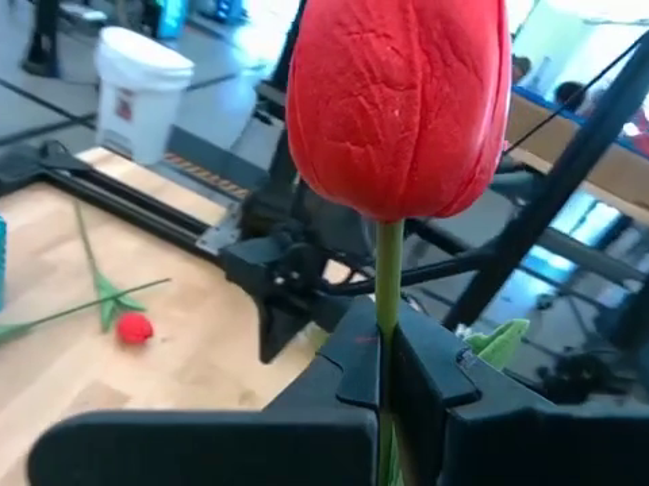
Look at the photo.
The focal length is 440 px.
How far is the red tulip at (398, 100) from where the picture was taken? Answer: 0.078 m.
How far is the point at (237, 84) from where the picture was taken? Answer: 4.490 m.
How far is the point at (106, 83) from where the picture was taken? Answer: 2.419 m.
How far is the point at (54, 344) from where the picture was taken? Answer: 0.518 m.
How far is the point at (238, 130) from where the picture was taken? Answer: 3.507 m.
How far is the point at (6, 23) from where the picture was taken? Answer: 3.598 m.
